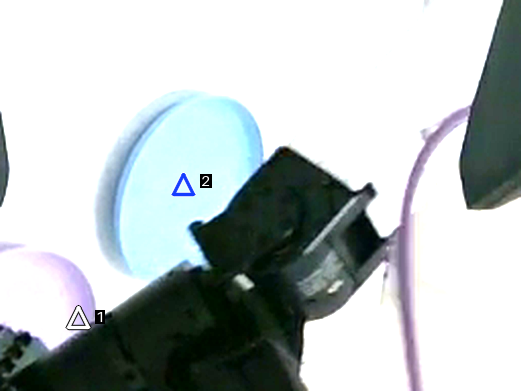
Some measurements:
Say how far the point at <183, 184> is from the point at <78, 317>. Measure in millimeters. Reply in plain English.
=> The point at <183, 184> and the point at <78, 317> sit about 167 millimeters from each other.
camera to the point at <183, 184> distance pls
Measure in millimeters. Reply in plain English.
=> The point at <183, 184> has a depth from the camera of 798 millimeters.
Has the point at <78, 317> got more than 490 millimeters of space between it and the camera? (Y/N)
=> Y
